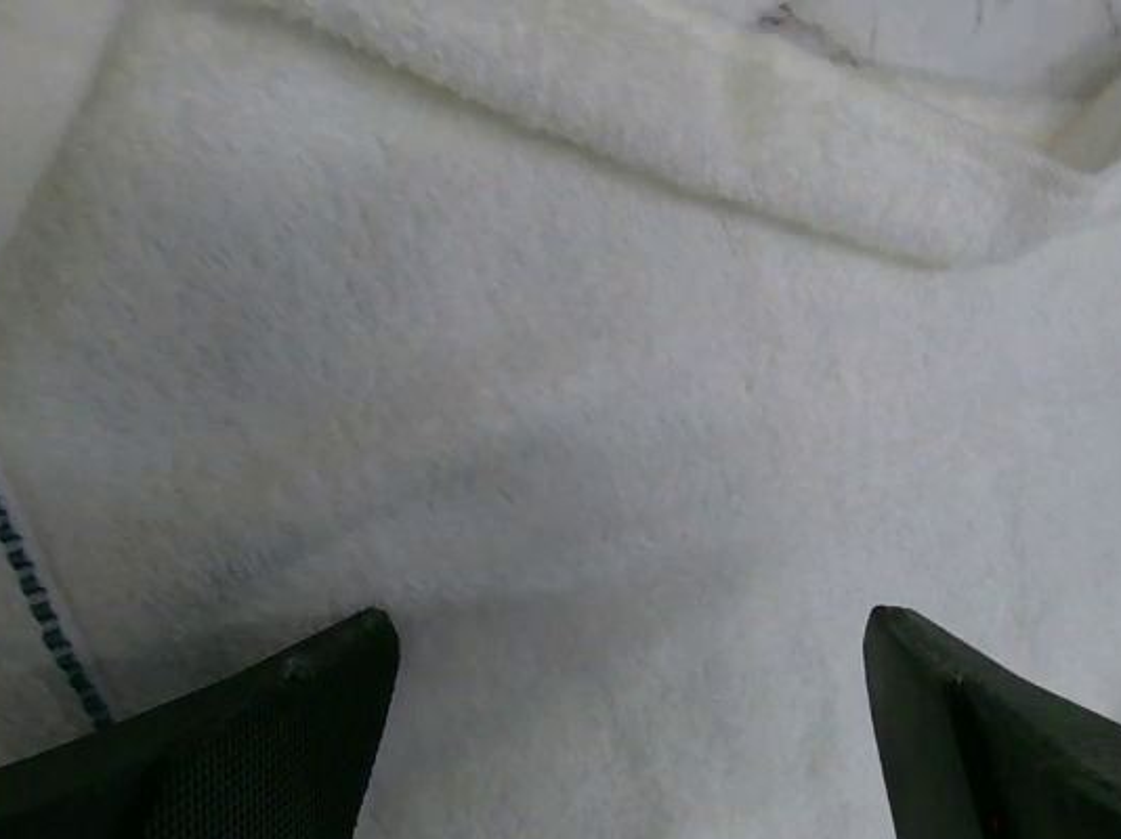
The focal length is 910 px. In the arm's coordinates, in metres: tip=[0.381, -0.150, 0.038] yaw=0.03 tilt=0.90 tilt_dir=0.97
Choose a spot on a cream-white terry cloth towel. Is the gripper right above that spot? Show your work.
Cream-white terry cloth towel: pixel (572, 326)
Going straight down, the gripper lands at: (540, 591)
Error right in the picture ≈ 0.007 m
Error up in the picture ≈ 0.049 m
Picture right, in the arm's axes = (cos(yaw), sin(yaw)) = (cos(0.03), sin(0.03)) = (1.000, 0.030)
Picture up, in the arm's axes = (-sin(yaw), cos(yaw)) = (-0.030, 1.000)
Move = error right · picture right + error up · picture up = 0.007 · (1.000, 0.030) + 0.049 · (-0.030, 1.000) = (0.006, 0.049) m
Goal = tip + move = (0.381, -0.150) + (0.006, 0.049) = (0.387, -0.101) m
Length of the move = √(0.006² + 0.049²) = 0.049 m
Lined up (within 0.02 m)? 0.049 ≥ 0.02, so no
